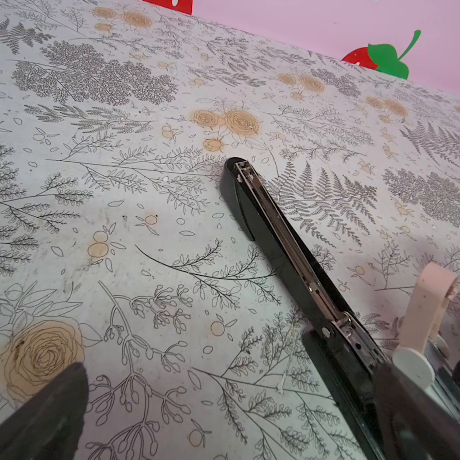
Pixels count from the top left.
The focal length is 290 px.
How far must the end effector move forward until its tips are level with the pink stapler at (x=429, y=294)? ~73 mm
how far left-right is the pink stapler at (x=429, y=294) relative to the hand 119 mm right
